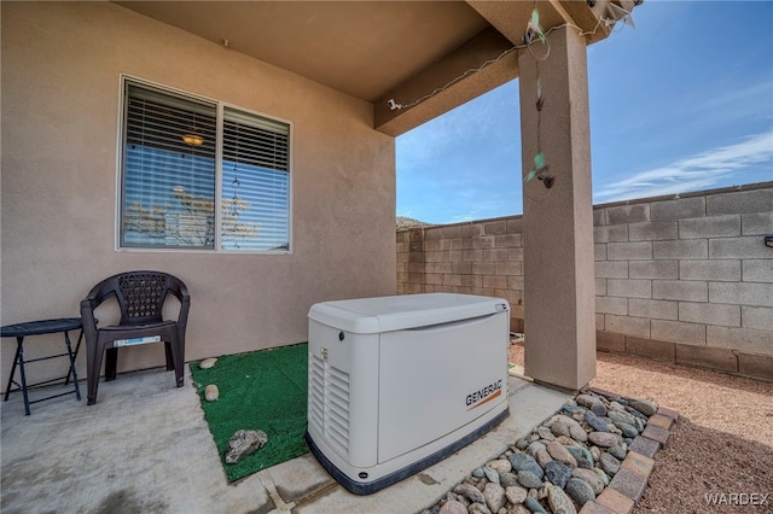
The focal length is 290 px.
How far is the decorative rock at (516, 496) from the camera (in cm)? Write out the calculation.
Edges: (505, 494), (527, 494)
True span ≈ 9.3 cm
Apparent span = 527 − 505 = 22 px
Depth = focal length × true span ÷ apparent span = 290 × 9.3 ÷ 22 = 122.6 cm
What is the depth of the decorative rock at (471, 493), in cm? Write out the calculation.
Edges: (456, 486), (485, 500)
True span ≈ 13.0 cm
Apparent span = √((485 − 456)² + (500 − 486)²) = 32 px
Depth = focal length × true span ÷ apparent span = 290 × 13.0 ÷ 32 = 117.8 cm
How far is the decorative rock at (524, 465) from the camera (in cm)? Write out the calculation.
Edges: (508, 459), (542, 469)
True span ≈ 16.2 cm
Apparent span = √((542 − 508)² + (469 − 459)²) = 35 px
Depth = focal length × true span ÷ apparent span = 290 × 16.2 ÷ 35 = 134.2 cm
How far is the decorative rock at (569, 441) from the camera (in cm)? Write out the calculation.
Edges: (556, 437), (582, 445)
True span ≈ 14.2 cm
Apparent span = √((582 − 556)² + (445 − 437)²) = 27 px
Depth = focal length × true span ÷ apparent span = 290 × 14.2 ÷ 27 = 152.5 cm
